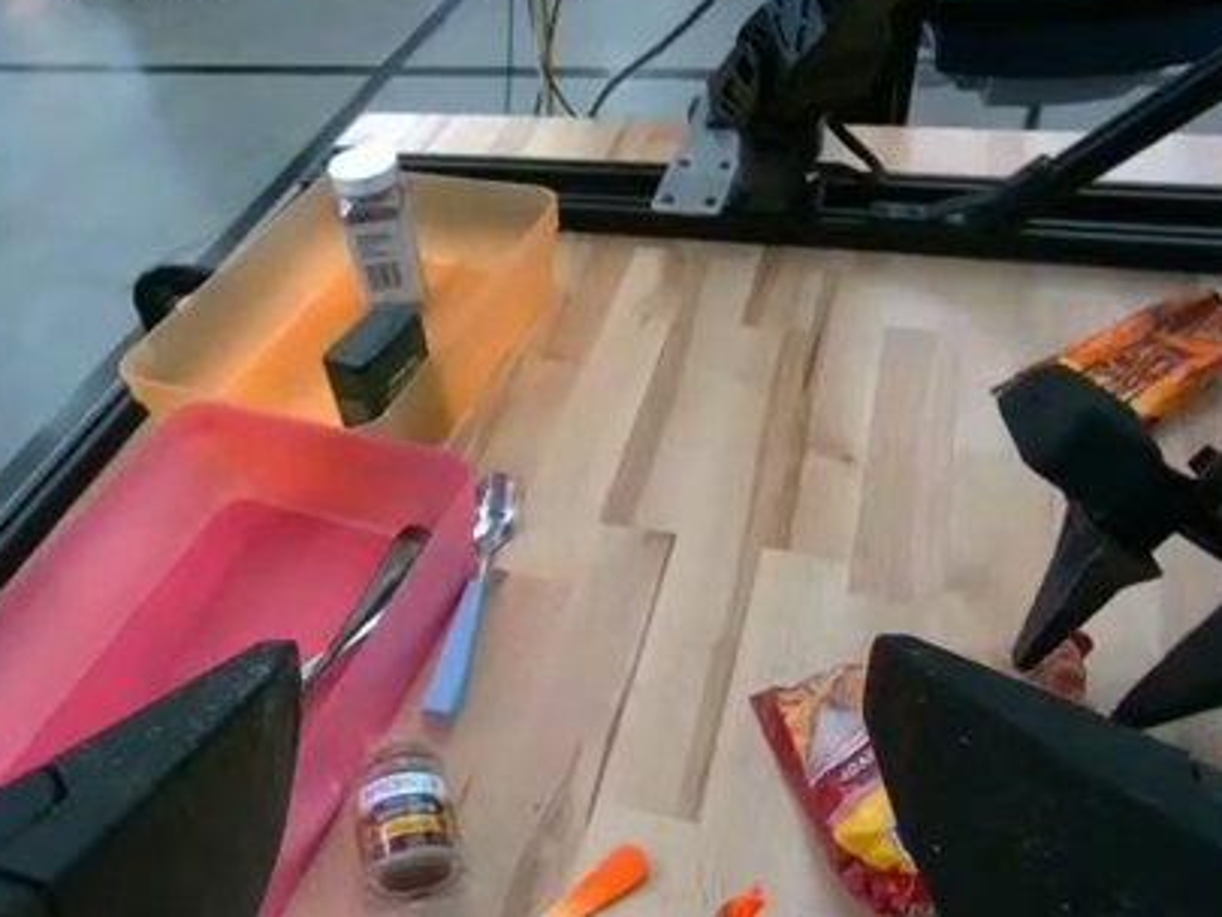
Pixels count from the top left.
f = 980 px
How long is the small jar near (405, 815)?
The overall length of the small jar near (405, 815) works out to 0.060 metres.
Would you mind estimating how wide the small jar near (405, 815) is?
To fit around the small jar near (405, 815), the fingers should spread 0.038 metres.
Is the small jar near (405, 815) or the orange food packet near (1169, 345) the nearer one?
Comparing the small jar near (405, 815) with the orange food packet near (1169, 345), the nearer to the camera is the small jar.
